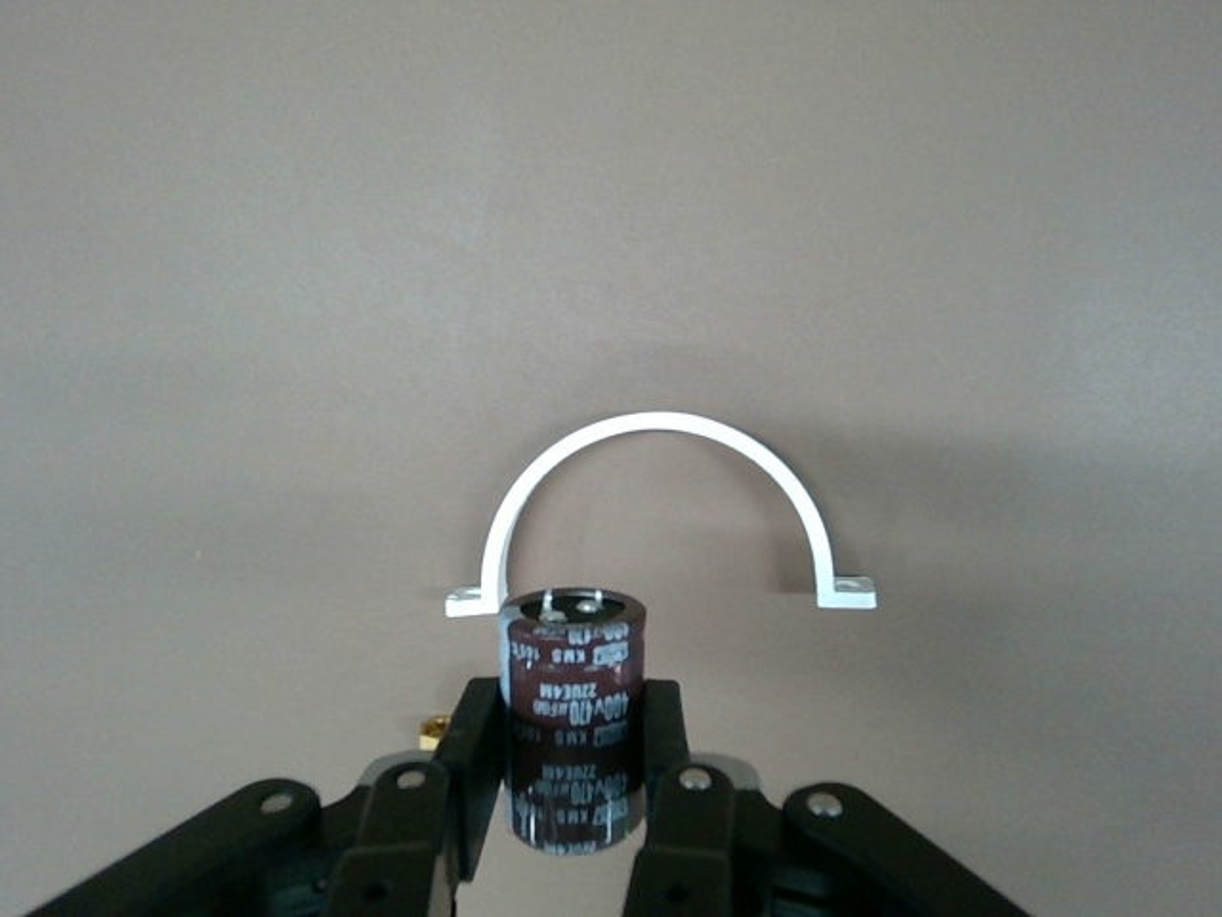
Q: If the gripper were lined up over the capacitor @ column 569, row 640 but meant to reach the white curved plastic clamp, which way should it shift in the image, right or left?
A: right
Q: If the camera's view of one object were obstructed by the other after lining them up, which would be getting obstructed, the white curved plastic clamp or the capacitor?
A: the white curved plastic clamp
Q: To retreat from the white curved plastic clamp, should a gripper at the image's centre head right or left in the picture?
A: left
